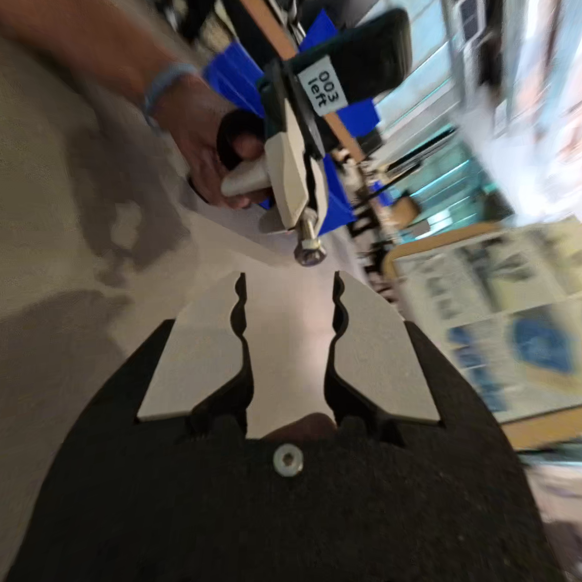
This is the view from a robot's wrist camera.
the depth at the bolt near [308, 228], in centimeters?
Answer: The depth is 14.6 centimeters.
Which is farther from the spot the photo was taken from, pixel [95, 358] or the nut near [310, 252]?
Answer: The farther one is pixel [95, 358].
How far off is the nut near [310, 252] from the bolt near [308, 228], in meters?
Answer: Estimated: 0.019 meters.
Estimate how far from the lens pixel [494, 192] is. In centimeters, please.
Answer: Close to 484.5 centimeters.
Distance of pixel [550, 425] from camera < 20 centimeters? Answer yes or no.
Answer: no
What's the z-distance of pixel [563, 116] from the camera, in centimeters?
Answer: Depth: 305.3 centimeters.
